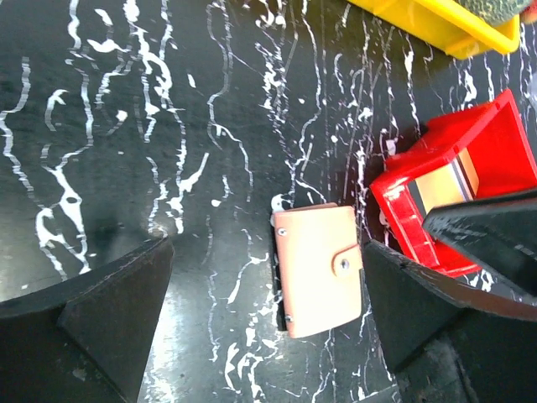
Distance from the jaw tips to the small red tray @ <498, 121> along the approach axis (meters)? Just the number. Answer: 0.210
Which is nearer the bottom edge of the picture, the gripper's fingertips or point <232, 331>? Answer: Point <232, 331>.
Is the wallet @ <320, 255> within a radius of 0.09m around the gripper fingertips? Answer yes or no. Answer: No.
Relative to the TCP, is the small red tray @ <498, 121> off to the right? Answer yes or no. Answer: Yes.
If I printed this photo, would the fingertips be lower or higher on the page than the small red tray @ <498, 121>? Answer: Lower.
